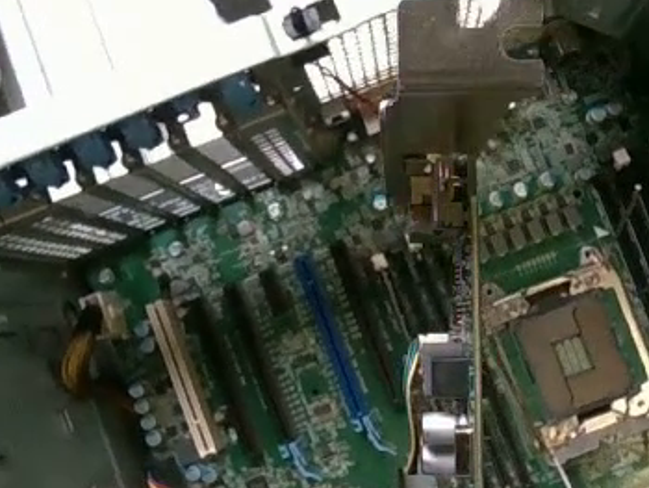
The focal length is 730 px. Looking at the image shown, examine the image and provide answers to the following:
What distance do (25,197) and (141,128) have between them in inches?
2.30

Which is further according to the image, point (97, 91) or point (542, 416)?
point (542, 416)

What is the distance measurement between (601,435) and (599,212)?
0.383ft

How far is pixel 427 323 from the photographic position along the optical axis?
38.3 cm

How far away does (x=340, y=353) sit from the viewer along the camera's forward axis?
0.383 m

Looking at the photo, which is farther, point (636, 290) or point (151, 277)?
point (151, 277)

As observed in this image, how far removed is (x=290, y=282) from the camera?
0.398 metres

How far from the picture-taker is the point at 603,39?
0.384m

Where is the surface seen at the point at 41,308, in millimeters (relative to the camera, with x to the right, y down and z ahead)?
(-139, 32, 368)

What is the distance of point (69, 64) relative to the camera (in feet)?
1.470

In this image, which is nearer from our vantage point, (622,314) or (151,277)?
(622,314)

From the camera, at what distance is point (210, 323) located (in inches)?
15.72

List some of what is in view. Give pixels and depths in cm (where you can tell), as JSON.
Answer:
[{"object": "gpu", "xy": [438, 429]}, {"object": "CPU socket", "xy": [575, 355], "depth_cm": 37.4}]

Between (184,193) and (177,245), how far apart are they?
0.185 feet

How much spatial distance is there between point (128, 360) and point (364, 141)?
6.91 inches

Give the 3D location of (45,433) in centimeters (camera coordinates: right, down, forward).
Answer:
(-12.3, 8.4, 32.5)

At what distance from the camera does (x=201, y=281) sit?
406 mm

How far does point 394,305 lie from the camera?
388 mm
